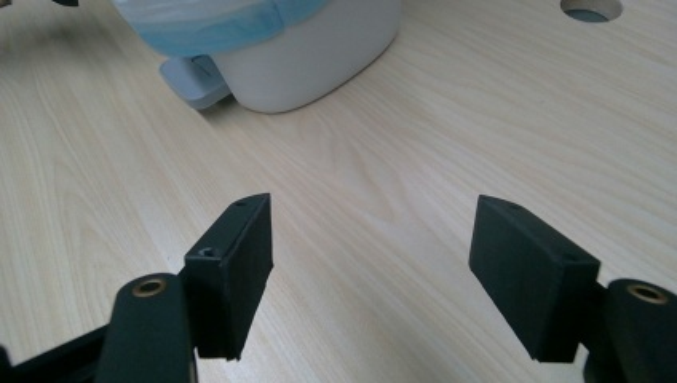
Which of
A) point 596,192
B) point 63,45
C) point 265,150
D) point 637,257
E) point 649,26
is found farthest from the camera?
point 63,45

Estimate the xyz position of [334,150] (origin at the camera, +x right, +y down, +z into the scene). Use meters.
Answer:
(-0.003, -0.030, 0.259)

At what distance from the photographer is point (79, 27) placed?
1.300ft

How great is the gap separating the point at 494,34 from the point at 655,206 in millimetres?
186

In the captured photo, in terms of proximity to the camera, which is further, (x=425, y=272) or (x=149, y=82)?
(x=149, y=82)

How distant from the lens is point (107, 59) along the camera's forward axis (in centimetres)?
35.8

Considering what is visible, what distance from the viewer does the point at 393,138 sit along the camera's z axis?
10.18 inches

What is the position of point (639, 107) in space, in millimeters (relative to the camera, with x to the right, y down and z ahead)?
(216, -60, 247)

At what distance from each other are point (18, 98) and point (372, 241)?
38.0 cm

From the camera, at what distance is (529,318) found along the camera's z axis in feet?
0.250

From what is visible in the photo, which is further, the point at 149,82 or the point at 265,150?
the point at 149,82

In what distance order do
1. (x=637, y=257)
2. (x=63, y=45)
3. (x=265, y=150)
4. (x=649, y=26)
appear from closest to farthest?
(x=637, y=257)
(x=265, y=150)
(x=649, y=26)
(x=63, y=45)

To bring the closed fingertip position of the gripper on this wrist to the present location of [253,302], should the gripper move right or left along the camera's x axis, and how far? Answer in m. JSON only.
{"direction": "left", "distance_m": 0.029}

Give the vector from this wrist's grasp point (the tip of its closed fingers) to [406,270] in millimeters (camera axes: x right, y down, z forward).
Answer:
(31, 40, 92)

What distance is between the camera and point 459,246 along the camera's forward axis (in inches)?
8.27

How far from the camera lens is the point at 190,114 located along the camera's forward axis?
29.9 centimetres

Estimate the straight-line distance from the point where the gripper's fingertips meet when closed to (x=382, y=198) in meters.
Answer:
0.122

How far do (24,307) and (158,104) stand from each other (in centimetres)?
18.1

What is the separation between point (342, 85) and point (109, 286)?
0.226 metres

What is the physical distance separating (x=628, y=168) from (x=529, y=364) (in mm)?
147

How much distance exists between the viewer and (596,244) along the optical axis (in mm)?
201

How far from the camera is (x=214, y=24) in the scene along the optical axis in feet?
0.653

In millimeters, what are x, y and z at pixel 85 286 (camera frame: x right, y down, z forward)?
(-165, 62, 225)

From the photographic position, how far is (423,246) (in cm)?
21.2

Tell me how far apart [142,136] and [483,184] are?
271 mm

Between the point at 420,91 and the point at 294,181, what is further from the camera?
the point at 420,91

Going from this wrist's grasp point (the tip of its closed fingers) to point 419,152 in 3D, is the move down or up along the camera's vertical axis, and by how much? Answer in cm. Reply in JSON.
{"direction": "up", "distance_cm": 3.5}
